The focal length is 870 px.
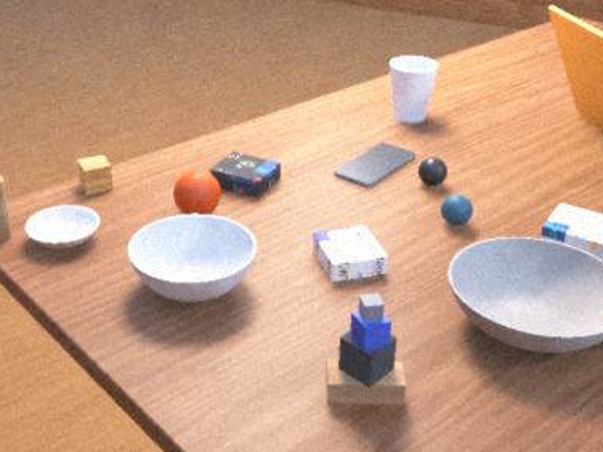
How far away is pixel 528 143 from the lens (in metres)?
1.461

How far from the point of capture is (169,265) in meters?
1.100

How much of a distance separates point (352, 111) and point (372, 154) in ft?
0.642

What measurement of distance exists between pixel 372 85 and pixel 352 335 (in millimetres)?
874

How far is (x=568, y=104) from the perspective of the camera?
1608 mm

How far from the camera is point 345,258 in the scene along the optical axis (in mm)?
1092

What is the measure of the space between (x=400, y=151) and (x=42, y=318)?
64.2 cm

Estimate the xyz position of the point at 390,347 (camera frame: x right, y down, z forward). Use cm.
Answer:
(8.8, 12.1, 89.2)

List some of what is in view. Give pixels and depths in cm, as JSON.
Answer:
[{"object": "ball", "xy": [196, 193], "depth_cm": 118.0}]

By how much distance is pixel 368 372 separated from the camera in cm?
88.3

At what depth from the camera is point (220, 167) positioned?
1.297 m

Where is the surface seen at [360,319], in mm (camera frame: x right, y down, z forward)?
(57, 92, 871)

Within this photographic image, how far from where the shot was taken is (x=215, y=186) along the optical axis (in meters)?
1.197

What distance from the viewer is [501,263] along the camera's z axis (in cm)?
108.8
